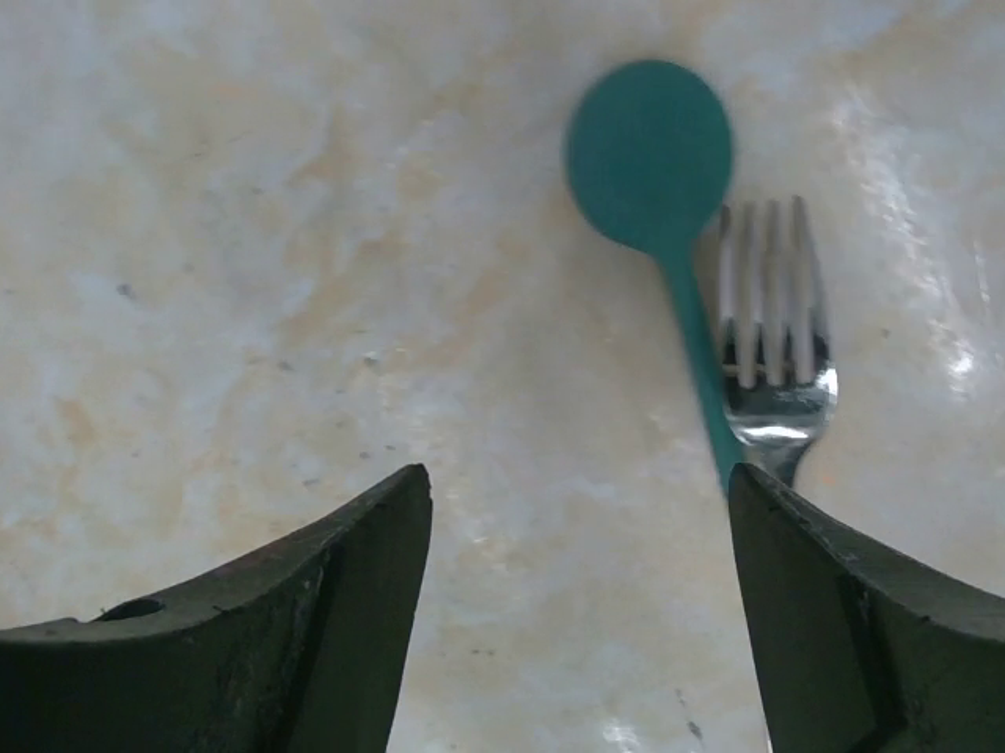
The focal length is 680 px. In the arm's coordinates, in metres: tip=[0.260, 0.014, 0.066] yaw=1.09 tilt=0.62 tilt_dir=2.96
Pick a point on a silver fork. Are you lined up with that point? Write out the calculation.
Silver fork: at (779, 372)
Going straight down, the gripper lands at: (618, 402)
Error right in the picture ~ 0.044 m
Error up in the picture ~ 0.013 m
Picture right, in the arm's axes = (cos(yaw), sin(yaw)) = (cos(1.09), sin(1.09)) = (0.462, 0.887)
Picture up, in the arm's axes = (-sin(yaw), cos(yaw)) = (-0.887, 0.462)
Move = error right * picture right + error up * picture up = 0.044 * (0.462, 0.887) + 0.013 * (-0.887, 0.462) = (0.009, 0.045) m
Target = tip + move = (0.260, 0.014) + (0.009, 0.045) = (0.269, 0.059) m
Length of the move = sqrt(0.009**2 + 0.045**2) = 0.046 m
Lined up (within 0.02 m)? 0.046 >= 0.02, so no
